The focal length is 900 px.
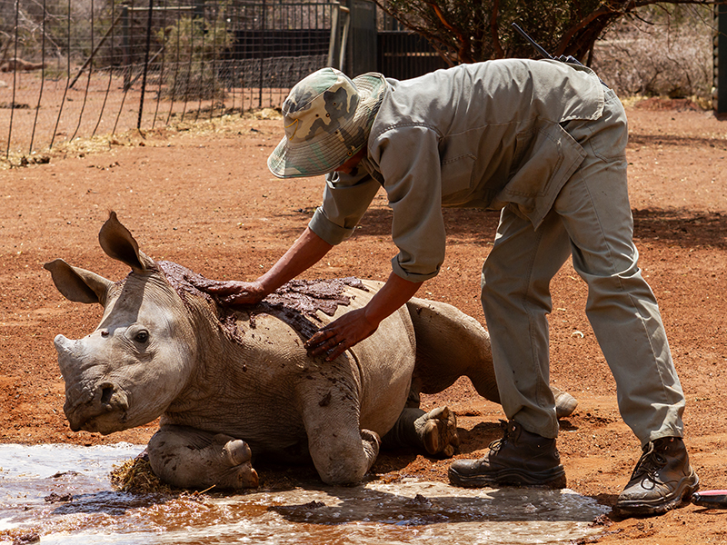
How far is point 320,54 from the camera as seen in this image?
917 inches

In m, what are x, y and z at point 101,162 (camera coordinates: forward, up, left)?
(14.38, 1.76, 4.18)

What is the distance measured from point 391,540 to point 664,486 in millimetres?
1079

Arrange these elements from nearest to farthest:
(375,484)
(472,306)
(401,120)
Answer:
(401,120) → (375,484) → (472,306)

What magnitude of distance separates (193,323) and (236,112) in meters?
17.7

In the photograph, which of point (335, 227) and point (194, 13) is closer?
point (335, 227)

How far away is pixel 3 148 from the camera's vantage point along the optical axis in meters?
15.3

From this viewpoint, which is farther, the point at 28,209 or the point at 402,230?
the point at 28,209

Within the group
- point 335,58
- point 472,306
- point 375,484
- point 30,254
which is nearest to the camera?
point 375,484

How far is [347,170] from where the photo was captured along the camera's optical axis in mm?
3811

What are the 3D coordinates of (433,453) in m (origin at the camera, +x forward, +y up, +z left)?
(4.52, -0.91, -0.35)

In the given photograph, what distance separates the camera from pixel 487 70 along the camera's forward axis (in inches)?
147

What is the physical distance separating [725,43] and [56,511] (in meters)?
21.1

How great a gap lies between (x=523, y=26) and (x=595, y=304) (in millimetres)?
8519

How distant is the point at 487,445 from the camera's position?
4719 mm

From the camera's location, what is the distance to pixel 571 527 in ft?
11.3

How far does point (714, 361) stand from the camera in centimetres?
587

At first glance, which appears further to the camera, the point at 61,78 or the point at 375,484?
the point at 61,78

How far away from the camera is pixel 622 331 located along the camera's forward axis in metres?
3.54

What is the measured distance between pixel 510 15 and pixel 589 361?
19.7 ft

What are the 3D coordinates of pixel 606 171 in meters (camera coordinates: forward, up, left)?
(3.63, 0.41, -0.98)

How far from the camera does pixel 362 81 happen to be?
378cm

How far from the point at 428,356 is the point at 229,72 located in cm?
1924
